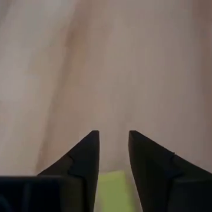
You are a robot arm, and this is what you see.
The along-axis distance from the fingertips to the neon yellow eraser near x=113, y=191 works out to 13 mm.
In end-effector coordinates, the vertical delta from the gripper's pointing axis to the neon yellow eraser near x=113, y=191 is 49 mm down.
